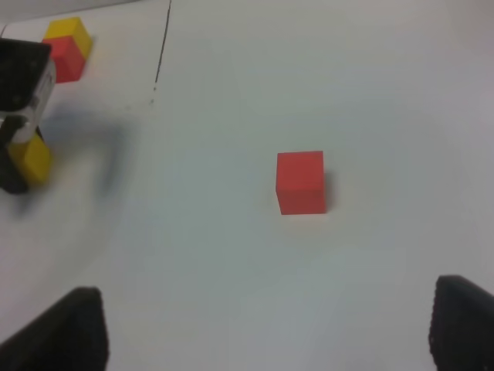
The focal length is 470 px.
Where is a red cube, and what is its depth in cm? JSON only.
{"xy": [302, 182], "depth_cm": 39.6}
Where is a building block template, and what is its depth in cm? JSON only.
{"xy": [65, 47], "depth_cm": 57.7}
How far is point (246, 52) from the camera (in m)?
0.582
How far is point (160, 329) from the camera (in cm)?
37.7
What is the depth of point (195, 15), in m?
0.651
